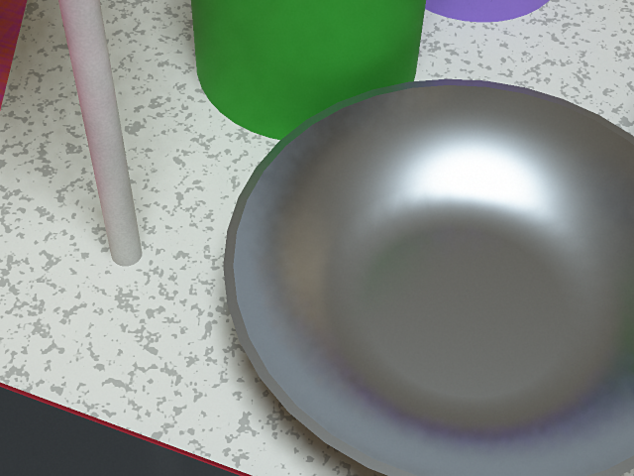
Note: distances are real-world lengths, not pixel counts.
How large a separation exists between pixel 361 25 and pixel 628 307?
0.410 feet

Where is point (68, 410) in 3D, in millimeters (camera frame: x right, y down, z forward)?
(-73, 51, 325)

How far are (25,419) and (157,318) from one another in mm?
54

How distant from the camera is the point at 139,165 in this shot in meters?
0.393

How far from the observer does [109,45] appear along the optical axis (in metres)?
0.428

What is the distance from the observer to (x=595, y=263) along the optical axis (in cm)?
36.4

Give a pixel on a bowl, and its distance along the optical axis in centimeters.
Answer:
(446,281), 36.1 centimeters

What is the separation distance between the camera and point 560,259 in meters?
0.368

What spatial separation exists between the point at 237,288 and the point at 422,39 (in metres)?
0.158

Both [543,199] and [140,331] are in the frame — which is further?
[543,199]

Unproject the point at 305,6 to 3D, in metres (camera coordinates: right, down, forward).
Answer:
(-0.004, -0.073, 0.349)

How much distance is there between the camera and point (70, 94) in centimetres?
41.2

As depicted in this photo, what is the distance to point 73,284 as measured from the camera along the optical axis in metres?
0.361

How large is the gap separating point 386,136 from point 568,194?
6.5cm

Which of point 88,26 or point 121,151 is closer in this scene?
point 88,26

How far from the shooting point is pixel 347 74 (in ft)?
1.236

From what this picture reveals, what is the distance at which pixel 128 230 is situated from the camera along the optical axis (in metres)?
0.352

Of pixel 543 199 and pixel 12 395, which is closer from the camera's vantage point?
pixel 12 395
